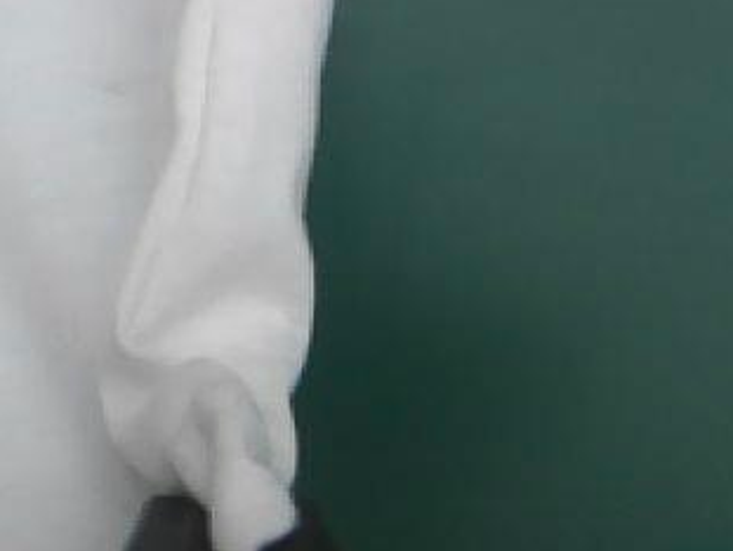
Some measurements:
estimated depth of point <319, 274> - 18 centimetres
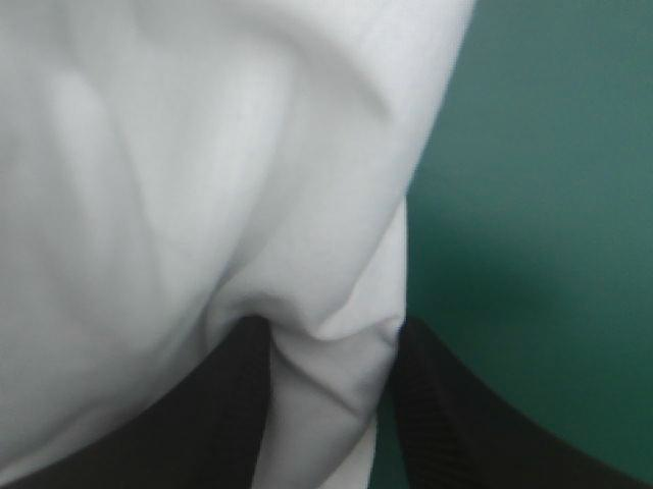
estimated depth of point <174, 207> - 11 centimetres
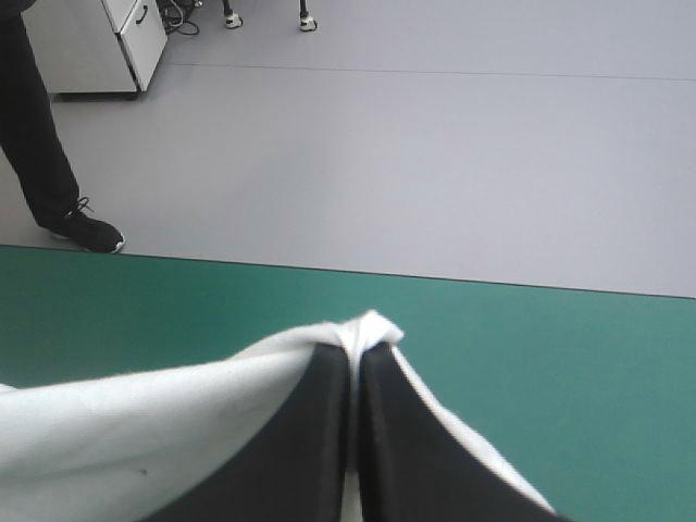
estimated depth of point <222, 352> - 56 centimetres
